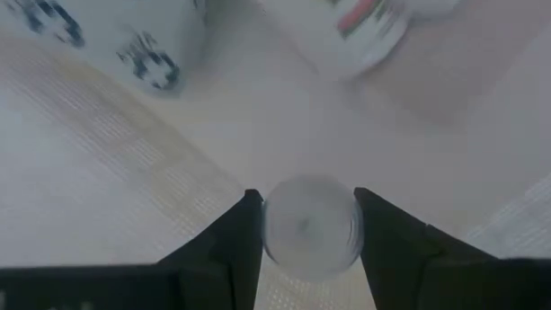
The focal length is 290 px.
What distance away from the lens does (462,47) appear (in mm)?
130

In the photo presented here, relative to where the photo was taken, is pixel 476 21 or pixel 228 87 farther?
pixel 228 87

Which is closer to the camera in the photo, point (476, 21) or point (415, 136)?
point (476, 21)

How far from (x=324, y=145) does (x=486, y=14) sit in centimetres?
9.5

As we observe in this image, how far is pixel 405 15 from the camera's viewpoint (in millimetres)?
110

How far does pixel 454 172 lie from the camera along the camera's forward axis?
153mm

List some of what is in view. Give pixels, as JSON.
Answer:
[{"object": "small round clear cup", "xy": [309, 221]}]

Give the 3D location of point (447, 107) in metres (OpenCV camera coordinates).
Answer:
(0.086, -0.024, 0.144)

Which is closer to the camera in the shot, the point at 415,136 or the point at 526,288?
the point at 526,288

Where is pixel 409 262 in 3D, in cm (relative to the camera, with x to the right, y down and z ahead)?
(3.0, 2.4, 6.5)

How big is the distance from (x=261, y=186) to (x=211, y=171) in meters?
0.037

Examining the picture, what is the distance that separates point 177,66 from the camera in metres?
0.154

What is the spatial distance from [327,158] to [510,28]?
4.02 inches

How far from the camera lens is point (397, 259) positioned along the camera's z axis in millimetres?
70

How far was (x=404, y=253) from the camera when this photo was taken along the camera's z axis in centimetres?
6.7

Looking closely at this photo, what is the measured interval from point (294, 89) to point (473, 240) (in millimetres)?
124

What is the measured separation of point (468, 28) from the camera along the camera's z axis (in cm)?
12.6

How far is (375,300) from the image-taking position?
83mm
